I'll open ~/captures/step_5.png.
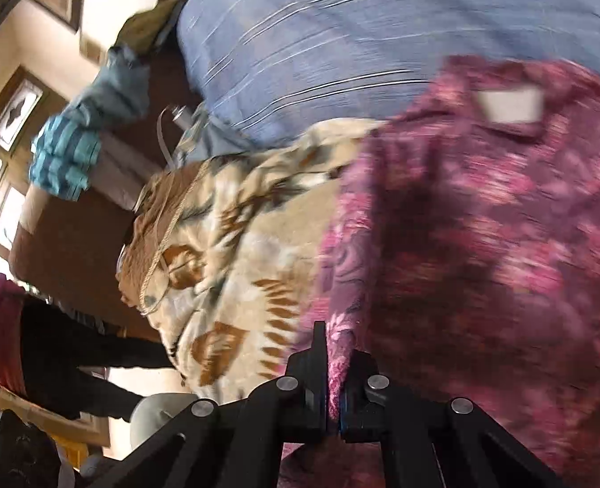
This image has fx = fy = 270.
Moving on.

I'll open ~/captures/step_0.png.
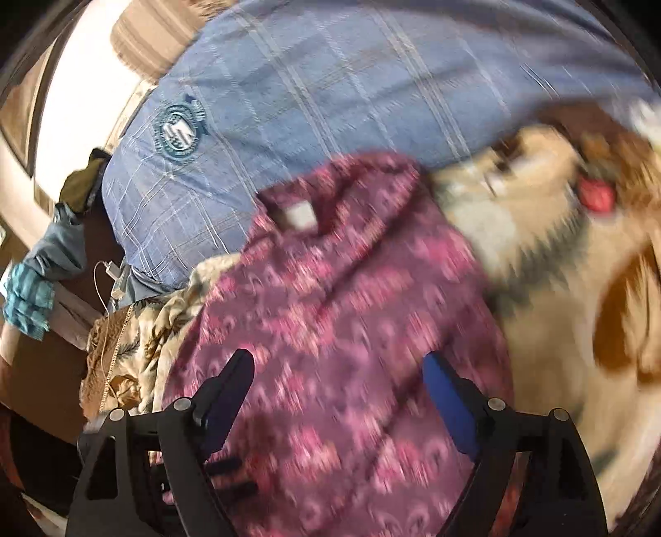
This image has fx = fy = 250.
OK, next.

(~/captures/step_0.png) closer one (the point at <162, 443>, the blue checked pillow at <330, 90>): point at <162, 443>
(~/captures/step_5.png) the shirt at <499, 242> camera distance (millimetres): 195
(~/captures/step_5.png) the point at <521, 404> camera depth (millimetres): 120
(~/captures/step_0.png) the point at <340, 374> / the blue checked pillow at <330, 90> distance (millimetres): 327
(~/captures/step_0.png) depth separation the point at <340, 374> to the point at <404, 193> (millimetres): 60
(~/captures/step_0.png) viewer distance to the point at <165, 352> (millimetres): 389
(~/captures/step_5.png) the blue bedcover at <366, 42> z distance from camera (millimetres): 280
